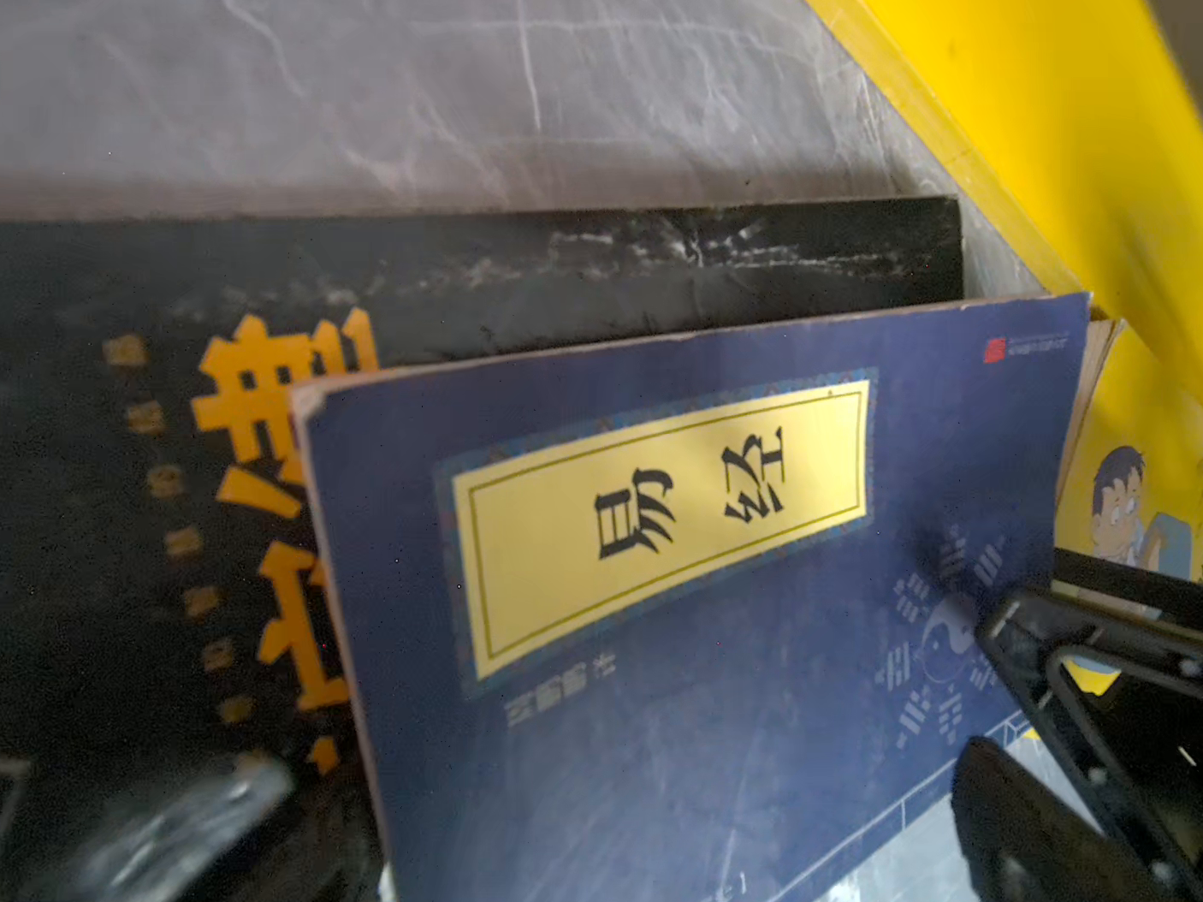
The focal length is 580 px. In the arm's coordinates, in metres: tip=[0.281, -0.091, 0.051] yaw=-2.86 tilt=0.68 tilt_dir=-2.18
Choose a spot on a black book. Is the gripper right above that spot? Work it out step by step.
Black book: at (37, 491)
Spot straight below the gripper: (632, 738)
Gap right in the image ≈ -0.076 m
Gap up in the image ≈ 0.047 m
Image right, in the arm's axes = (cos(yaw), sin(yaw)) = (cos(-2.86), sin(-2.86)) = (-0.961, -0.278)
Image up, in the arm's axes = (-sin(yaw), cos(yaw)) = (0.278, -0.961)
Move = gap right * image right + gap up * image up = -0.076 * (-0.961, -0.278) + 0.047 * (0.278, -0.961) = (0.086, -0.024) m
New position = tip + move = (0.281, -0.091) + (0.086, -0.024) = (0.367, -0.115) m
Length of the move = sqrt(0.086^2 + (-0.024)^2) = 0.089 m
Lined up (within 0.02 m)? 0.089 >= 0.02, so no
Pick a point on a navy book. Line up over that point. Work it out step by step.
Navy book: at (677, 722)
Spot straight below the gripper: (632, 738)
Gap right in the image ≈ 0.010 m
Gap up in the image ≈ -0.001 m
Image right, in the arm's axes = (cos(yaw), sin(yaw)) = (cos(-2.86), sin(-2.86)) = (-0.961, -0.278)
Image up, in the arm's axes = (-sin(yaw), cos(yaw)) = (0.278, -0.961)
Move = gap right * image right + gap up * image up = 0.010 * (-0.961, -0.278) + (-0.001) * (0.278, -0.961) = (-0.010, -0.002) m
New position = tip + move = (0.281, -0.091) + (-0.010, -0.002) = (0.271, -0.093) m
Length of the move = sqrt((-0.010)^2 + (-0.002)^2) = 0.010 m
Already lined up (within 0.02 m)? 0.010 < 0.02, so yes
